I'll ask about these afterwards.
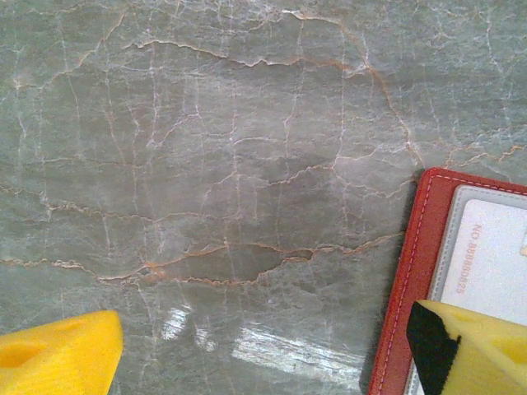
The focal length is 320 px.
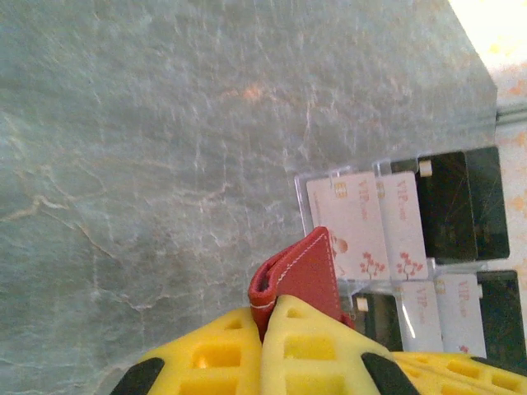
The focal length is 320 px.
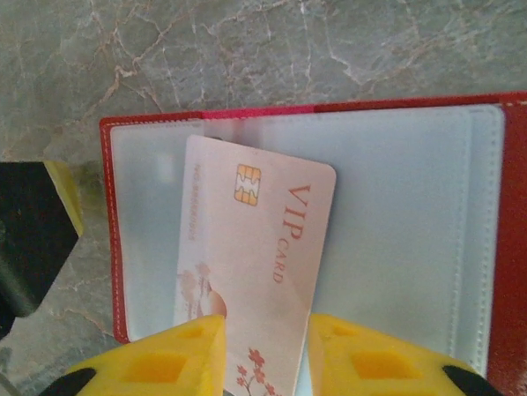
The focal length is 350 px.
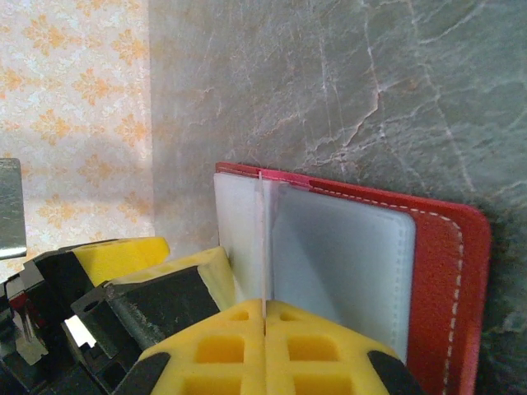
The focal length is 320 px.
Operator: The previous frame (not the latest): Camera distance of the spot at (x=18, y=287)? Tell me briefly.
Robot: Maybe 12.3 cm.
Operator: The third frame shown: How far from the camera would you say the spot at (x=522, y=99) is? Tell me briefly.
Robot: It's roughly 7.4 cm from the lens.
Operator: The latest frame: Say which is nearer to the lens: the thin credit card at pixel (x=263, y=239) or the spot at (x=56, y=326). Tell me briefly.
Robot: Pretty sure it's the thin credit card at pixel (x=263, y=239).
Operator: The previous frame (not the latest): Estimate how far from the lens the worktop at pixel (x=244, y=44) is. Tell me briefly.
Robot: The worktop at pixel (x=244, y=44) sits about 11.1 cm away.
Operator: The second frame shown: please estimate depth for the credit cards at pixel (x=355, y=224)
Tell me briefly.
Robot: About 25.5 cm from the camera.
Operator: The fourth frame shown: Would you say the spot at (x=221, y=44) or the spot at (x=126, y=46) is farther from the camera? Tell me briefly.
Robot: The spot at (x=126, y=46), by depth.
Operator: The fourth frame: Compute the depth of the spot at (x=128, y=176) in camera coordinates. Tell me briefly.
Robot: About 59.2 cm from the camera.
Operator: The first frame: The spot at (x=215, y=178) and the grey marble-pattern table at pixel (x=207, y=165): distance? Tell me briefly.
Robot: Estimated: 0.7 cm.
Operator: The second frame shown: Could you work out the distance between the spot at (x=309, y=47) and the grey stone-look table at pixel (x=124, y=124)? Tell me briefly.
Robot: ~18.1 cm
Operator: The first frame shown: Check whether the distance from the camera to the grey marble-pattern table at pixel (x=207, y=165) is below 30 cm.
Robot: Yes
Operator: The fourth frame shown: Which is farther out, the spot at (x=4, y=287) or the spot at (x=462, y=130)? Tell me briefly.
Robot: The spot at (x=4, y=287) is further away.
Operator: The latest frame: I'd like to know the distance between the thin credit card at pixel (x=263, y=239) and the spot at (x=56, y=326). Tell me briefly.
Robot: Roughly 11.6 cm in a straight line.
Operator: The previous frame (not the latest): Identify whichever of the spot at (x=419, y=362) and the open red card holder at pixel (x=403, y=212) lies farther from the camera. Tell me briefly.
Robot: the open red card holder at pixel (x=403, y=212)
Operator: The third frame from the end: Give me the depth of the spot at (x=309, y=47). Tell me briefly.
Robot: That's 28.1 cm.
